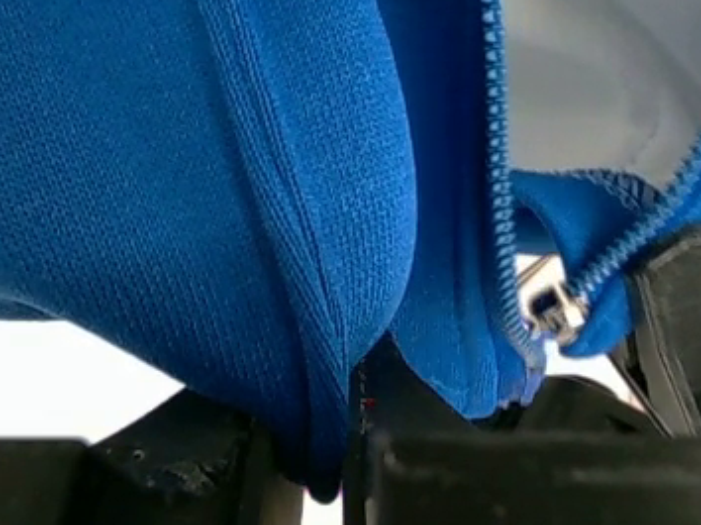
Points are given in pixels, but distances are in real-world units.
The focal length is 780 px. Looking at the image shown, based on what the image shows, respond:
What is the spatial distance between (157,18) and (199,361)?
45 mm

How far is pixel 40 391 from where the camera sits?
335 mm

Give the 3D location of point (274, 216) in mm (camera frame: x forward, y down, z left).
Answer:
(98, -6, 10)

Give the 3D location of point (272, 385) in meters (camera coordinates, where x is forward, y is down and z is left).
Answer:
(0.102, 0.016, 0.010)

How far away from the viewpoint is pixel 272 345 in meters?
0.10

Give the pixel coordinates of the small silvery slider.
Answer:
(557, 310)

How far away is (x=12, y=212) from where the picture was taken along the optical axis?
0.10m

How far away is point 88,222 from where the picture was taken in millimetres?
102

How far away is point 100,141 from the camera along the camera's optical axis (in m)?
0.10

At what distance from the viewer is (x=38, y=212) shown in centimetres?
10.2

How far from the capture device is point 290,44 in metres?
0.10

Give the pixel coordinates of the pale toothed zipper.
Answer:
(496, 100)

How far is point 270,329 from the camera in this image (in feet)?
0.33
